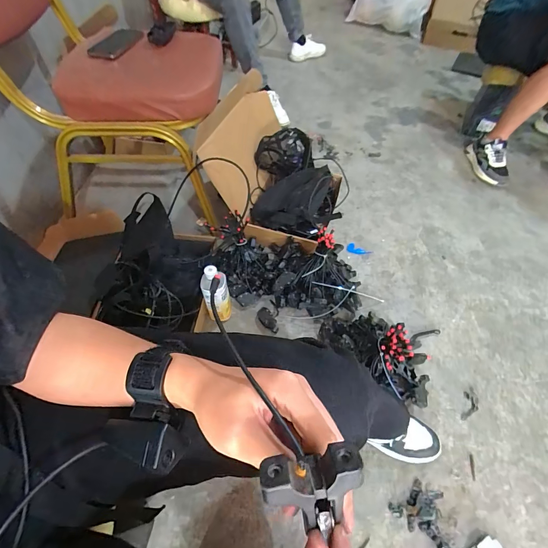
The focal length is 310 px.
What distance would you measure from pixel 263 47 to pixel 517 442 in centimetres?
231.4

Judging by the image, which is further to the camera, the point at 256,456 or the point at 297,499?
the point at 256,456

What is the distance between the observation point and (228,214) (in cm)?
87.6

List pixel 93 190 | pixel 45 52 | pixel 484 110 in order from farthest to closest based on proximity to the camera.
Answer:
pixel 484 110
pixel 93 190
pixel 45 52

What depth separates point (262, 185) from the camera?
3.580 feet

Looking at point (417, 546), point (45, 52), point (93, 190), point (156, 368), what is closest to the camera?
point (156, 368)

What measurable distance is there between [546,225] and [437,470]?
1.005 m

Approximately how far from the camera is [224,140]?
3.020ft

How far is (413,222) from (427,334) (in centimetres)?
45.7

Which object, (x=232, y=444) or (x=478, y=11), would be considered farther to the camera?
(x=478, y=11)

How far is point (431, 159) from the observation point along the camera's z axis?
1404 mm

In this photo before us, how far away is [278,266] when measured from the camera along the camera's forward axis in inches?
36.49

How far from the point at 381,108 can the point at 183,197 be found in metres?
1.164

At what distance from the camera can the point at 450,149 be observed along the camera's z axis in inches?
56.29

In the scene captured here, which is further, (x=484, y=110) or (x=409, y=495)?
(x=484, y=110)

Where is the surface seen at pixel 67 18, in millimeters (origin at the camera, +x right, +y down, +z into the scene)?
(-561, -696, 837)

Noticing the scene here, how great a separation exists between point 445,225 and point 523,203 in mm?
368

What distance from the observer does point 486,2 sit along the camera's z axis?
1263mm

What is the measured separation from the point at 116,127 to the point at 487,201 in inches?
51.76

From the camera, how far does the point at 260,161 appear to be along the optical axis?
1.135 meters

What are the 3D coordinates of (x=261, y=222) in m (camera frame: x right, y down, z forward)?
(-0.041, -0.169, 1.016)

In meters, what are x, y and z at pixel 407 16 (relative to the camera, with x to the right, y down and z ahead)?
(0.880, -1.701, 2.033)

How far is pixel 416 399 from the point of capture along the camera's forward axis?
0.698 meters
